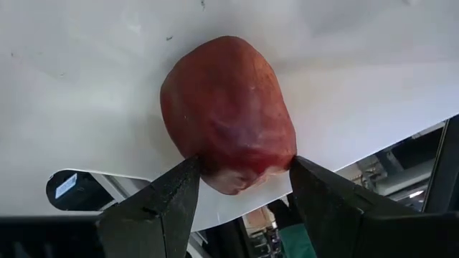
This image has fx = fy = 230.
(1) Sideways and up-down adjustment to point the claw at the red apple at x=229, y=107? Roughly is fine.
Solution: Left 1 cm and up 3 cm.
